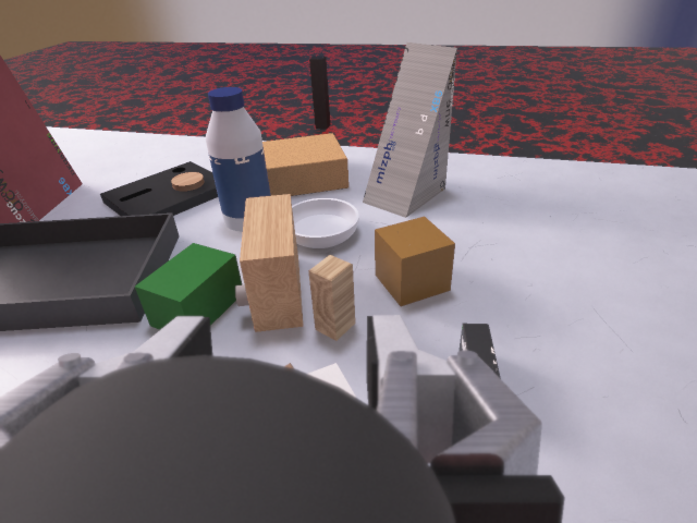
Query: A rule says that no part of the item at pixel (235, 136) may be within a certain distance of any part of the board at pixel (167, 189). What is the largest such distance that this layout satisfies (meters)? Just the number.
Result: 0.041
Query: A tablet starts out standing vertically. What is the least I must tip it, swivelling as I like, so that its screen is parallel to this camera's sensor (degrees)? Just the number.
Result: 35
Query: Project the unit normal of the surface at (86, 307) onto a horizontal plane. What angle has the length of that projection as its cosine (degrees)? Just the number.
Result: 0
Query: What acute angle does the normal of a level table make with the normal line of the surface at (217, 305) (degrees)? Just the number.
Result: 90
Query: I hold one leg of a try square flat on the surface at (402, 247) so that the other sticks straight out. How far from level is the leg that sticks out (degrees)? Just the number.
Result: 90
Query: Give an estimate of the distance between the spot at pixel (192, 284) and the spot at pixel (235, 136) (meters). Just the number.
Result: 0.151
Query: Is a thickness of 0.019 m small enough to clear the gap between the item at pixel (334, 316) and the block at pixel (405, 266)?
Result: yes
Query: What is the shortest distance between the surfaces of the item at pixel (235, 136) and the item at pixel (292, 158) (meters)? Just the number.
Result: 0.012
